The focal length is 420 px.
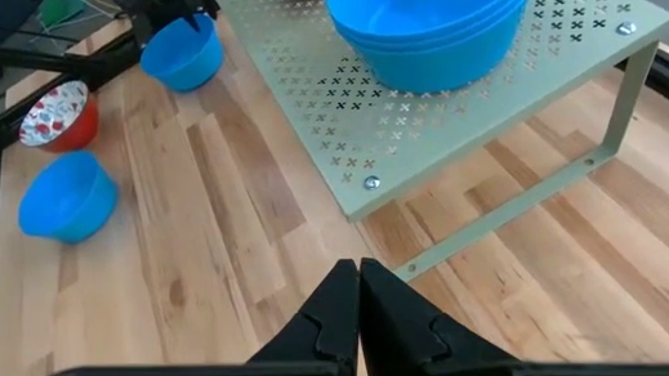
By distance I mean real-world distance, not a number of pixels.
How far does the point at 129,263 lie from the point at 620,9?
1.614 ft

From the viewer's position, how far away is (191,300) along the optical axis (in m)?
0.410

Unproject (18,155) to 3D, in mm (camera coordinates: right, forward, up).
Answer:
(-523, 670, 54)

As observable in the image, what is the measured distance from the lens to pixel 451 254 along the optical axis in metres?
0.351

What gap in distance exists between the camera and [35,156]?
64.9 cm

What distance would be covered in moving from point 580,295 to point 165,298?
1.228 feet

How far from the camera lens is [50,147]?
570 mm

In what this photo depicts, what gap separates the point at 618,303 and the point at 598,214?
7.1 cm

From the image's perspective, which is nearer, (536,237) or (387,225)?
(536,237)

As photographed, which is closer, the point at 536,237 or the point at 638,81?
the point at 638,81

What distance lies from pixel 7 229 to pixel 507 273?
2.136 ft

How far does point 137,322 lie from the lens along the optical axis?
1.366ft

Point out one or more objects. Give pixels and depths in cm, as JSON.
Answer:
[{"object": "solid blue mini bowl", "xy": [181, 50], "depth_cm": 62.7}]

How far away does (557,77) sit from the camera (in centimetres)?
24.6

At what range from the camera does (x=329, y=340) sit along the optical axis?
0.063 meters

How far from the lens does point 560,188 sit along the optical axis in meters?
0.352

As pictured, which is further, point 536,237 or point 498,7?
point 536,237

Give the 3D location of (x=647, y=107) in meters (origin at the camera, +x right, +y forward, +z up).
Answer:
(0.266, 0.365, 0.068)
